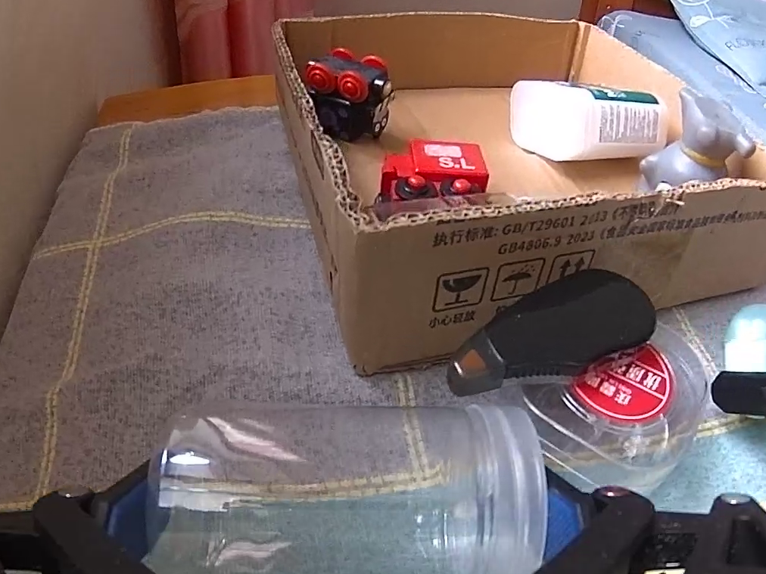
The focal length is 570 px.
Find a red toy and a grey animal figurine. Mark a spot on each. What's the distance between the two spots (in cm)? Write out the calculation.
Red toy: pixel (446, 168), depth: about 25.5 cm
Grey animal figurine: pixel (711, 134), depth: about 22.7 cm
Gap across the image: about 13.7 cm
Depth gap = 25.5 - 22.7 = 2.8 cm
Distance = sqrt(gap across the image^2 + depth gap^2) = sqrt(13.7^2 + 2.8^2) = 14.0 cm
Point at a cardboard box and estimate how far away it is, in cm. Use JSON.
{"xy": [412, 284], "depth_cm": 19.5}
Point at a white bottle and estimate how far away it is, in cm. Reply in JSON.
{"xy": [560, 120], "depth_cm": 29.1}
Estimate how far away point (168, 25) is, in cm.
67.7
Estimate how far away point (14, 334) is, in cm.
24.7
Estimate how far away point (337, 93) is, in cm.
30.5
